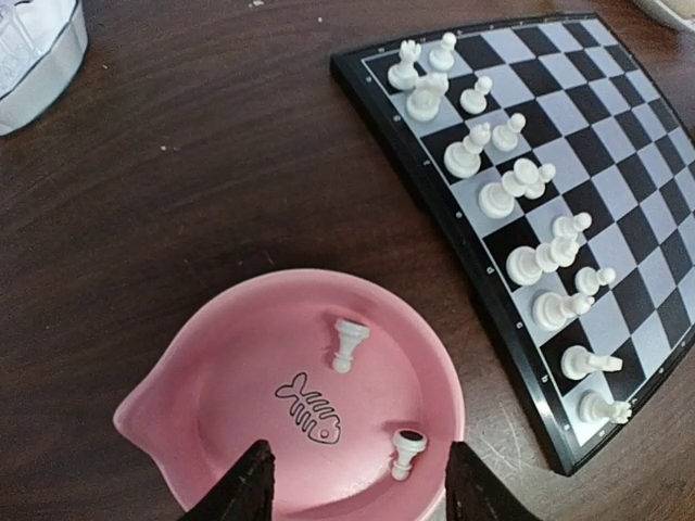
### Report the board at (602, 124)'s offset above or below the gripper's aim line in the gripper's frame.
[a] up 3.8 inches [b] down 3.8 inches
a

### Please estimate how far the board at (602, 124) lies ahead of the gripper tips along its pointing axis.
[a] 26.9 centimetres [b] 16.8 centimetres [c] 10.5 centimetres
b

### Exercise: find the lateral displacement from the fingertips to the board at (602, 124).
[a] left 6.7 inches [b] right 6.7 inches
b

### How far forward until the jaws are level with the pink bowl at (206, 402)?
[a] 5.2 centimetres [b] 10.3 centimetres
a

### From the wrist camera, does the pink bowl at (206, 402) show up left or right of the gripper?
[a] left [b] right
a

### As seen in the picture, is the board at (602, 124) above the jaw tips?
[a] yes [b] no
a

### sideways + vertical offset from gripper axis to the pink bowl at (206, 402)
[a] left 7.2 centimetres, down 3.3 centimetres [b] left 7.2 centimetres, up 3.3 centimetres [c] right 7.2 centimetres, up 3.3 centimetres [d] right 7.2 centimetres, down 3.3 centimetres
a

